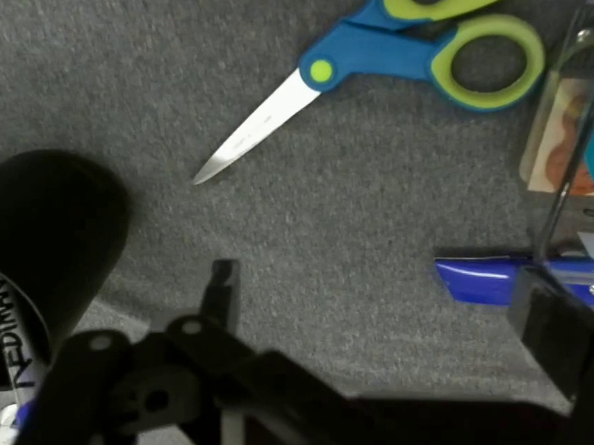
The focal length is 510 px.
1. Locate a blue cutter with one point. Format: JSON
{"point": [479, 279]}
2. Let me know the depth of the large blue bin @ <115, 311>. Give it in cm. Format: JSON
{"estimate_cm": null}
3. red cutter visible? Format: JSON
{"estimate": false}
